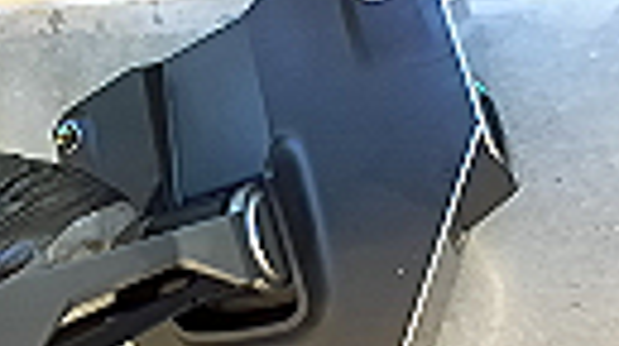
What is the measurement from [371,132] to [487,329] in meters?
0.425

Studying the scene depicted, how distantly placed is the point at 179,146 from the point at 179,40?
380mm

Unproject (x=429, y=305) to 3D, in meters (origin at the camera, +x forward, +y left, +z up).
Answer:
(0.484, -0.131, -0.146)

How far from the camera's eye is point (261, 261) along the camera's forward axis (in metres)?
0.461

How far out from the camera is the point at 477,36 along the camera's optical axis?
0.708 m

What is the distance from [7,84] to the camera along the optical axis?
3.844 ft

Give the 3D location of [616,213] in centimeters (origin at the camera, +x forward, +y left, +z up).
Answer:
(65.4, -43.6, -5.9)

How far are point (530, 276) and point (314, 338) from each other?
1.257 ft

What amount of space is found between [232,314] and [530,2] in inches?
24.47

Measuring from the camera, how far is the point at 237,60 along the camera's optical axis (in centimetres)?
60.8

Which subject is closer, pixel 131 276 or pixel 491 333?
pixel 131 276

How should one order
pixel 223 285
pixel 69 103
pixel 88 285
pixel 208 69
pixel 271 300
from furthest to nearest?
pixel 69 103, pixel 208 69, pixel 271 300, pixel 223 285, pixel 88 285

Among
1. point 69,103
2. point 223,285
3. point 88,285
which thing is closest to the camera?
point 88,285

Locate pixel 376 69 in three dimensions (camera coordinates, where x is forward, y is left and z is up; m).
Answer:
(0.491, -0.073, 0.114)

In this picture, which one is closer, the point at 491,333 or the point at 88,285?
the point at 88,285

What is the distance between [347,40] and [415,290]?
286 mm

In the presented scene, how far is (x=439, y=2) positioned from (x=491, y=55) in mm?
278

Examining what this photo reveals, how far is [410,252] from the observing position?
0.464 meters

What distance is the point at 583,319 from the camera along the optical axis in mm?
665

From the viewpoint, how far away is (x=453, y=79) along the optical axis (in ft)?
1.500

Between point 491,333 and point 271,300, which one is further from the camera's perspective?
point 491,333

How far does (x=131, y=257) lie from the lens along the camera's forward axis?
341 millimetres

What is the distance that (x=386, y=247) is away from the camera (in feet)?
1.558
